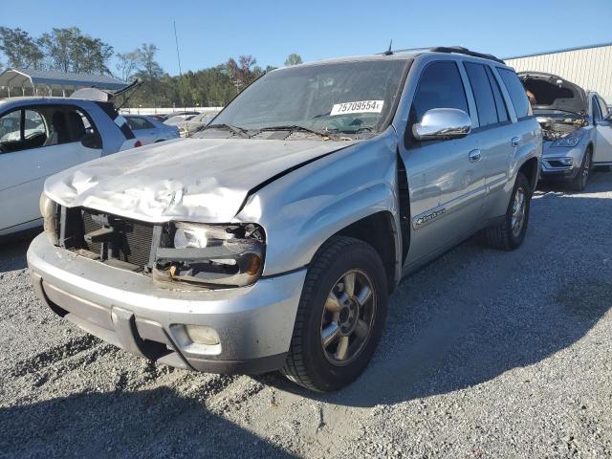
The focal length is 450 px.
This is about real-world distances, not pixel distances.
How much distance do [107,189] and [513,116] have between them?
3823mm

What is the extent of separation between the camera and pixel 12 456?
6.79 ft

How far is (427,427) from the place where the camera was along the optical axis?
7.34ft

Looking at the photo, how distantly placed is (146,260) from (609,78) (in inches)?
1164

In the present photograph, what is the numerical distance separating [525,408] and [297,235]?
1.51m

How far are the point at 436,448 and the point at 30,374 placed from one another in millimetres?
2339

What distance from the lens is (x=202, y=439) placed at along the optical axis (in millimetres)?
2176

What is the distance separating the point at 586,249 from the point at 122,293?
4.75m

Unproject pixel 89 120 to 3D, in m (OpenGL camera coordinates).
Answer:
(-2.68, 1.34, -5.62)

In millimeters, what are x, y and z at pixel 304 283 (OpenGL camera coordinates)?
(-7, -254, -2135)

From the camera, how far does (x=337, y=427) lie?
88.5 inches

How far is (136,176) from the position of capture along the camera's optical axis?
2.41m

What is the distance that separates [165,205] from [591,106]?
9.63 metres

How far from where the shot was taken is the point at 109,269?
2.30 metres

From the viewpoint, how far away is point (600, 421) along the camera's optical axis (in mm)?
2254

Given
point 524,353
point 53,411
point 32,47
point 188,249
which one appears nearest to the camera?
point 188,249

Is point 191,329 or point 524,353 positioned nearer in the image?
point 191,329

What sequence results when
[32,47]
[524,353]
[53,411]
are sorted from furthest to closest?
[32,47] → [524,353] → [53,411]

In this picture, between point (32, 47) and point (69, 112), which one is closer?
point (69, 112)

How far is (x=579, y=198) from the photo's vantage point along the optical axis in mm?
7621

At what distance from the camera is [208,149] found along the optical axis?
2.85 m

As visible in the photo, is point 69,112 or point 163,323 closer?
point 163,323

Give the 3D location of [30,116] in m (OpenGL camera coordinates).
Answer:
(-3.19, 1.31, -5.25)
